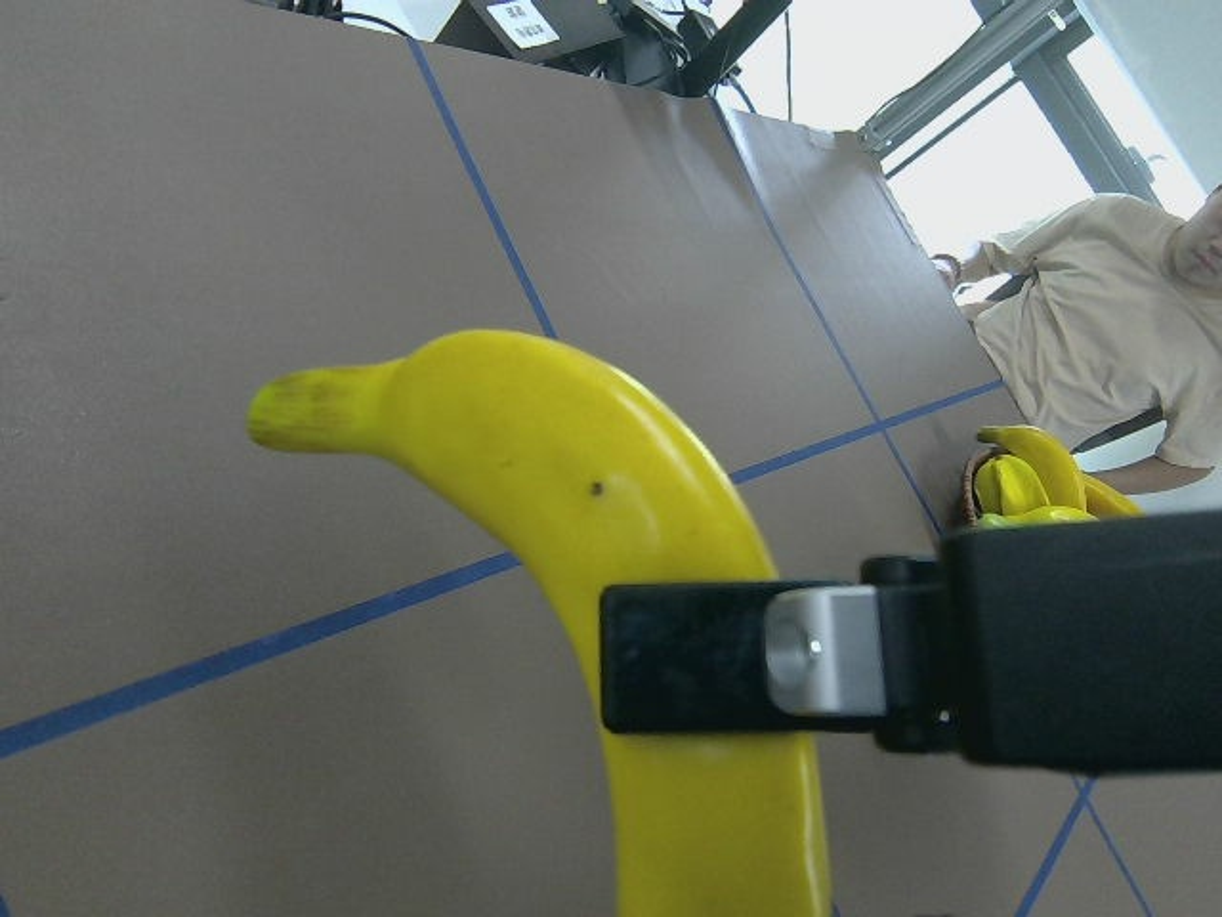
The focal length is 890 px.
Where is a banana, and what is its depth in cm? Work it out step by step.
Position in the image: (1033, 444)
Endpoints: (1003, 426), (1086, 499)
Size in the image = sqrt((1086 - 1003)^2 + (499 - 426)^2) = 111 px
Actual size ≈ 10.9 cm
Depth = focal length * actual size / size in the image = 890 * 10.9 / 111 = 87.4 cm
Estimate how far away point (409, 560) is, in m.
0.468
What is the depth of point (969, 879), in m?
0.664
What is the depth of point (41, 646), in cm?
34.2
